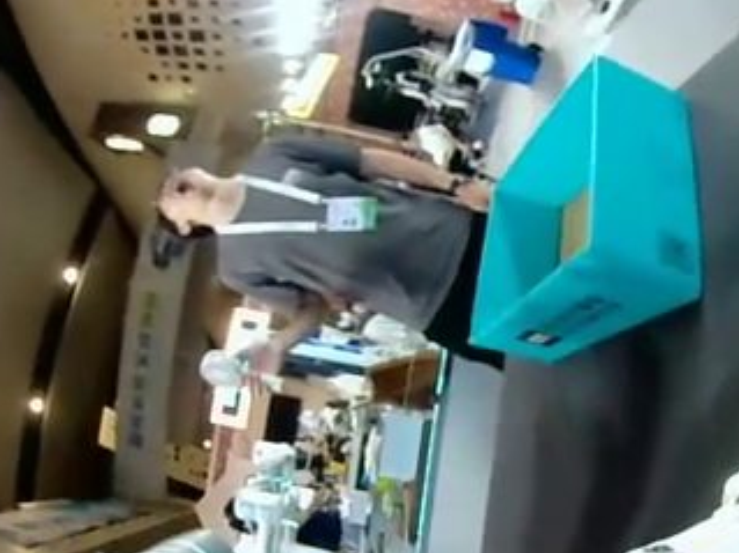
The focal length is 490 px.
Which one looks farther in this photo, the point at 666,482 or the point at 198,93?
the point at 198,93

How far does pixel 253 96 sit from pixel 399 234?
5.999 meters

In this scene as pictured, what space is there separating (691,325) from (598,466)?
0.221 metres

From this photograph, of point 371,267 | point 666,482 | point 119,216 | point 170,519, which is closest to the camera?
point 666,482

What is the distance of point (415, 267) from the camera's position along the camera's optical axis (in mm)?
1251

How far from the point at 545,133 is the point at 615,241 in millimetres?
319

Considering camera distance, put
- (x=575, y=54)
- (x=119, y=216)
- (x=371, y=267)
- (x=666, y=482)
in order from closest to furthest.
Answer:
(x=666, y=482) → (x=371, y=267) → (x=575, y=54) → (x=119, y=216)

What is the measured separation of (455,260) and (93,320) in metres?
7.169

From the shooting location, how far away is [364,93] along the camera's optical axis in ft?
20.315

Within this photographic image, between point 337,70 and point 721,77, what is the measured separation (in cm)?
623.2

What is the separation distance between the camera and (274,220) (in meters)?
1.310

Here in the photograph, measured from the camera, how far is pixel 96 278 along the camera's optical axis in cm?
679.9

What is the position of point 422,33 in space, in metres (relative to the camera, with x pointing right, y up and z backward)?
(0.450, 3.096, -5.622)

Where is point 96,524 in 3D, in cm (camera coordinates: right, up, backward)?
(-421.1, -307.4, -561.9)

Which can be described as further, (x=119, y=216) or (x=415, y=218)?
(x=119, y=216)

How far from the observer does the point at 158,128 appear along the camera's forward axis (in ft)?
22.267

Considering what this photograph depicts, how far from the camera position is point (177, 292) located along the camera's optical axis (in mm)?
6935

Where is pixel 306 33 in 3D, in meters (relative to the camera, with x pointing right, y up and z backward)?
(-1.011, 3.252, -5.932)

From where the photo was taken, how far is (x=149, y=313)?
6.935 m

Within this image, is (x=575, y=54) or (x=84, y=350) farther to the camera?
(x=84, y=350)

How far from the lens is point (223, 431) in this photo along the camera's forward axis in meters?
6.443

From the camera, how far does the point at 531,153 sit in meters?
0.723

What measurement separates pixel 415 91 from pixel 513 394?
5762mm
